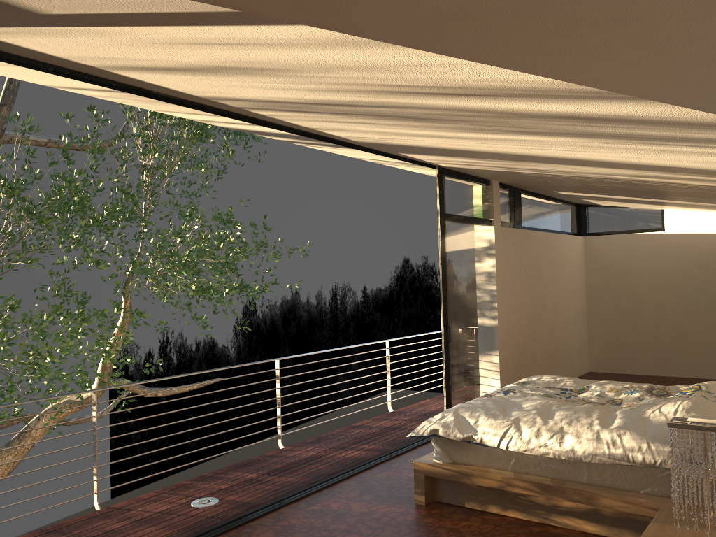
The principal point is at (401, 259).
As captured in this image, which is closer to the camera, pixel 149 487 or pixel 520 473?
pixel 520 473

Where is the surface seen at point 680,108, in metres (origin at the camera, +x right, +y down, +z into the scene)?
(1.13, -0.61, 2.50)

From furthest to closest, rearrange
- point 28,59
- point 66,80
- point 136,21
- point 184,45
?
1. point 66,80
2. point 28,59
3. point 184,45
4. point 136,21

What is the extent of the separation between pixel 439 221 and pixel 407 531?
295 cm

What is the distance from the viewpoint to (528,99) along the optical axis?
2.63 metres

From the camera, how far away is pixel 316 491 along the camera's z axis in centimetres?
422

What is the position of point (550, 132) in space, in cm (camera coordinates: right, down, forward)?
(82, -69, 337)

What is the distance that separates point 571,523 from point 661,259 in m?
5.84

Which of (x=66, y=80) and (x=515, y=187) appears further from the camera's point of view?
(x=515, y=187)

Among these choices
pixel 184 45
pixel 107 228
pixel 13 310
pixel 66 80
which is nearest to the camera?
pixel 184 45

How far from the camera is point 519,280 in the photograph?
7.11m

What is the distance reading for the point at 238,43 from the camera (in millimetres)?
2201

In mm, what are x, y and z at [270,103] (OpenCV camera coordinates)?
(-706, -843, 3351)

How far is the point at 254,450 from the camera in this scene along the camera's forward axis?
32316mm

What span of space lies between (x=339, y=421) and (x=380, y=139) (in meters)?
34.2

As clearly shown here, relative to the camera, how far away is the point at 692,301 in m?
8.25

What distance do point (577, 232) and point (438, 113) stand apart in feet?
21.2

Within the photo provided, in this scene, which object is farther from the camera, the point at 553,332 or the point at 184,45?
the point at 553,332

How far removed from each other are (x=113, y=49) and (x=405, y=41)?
4.17 ft

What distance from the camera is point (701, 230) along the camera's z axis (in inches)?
323

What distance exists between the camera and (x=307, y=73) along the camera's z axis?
8.36ft

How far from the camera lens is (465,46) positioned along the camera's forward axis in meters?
2.02

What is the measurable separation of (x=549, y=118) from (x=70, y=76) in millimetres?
2351
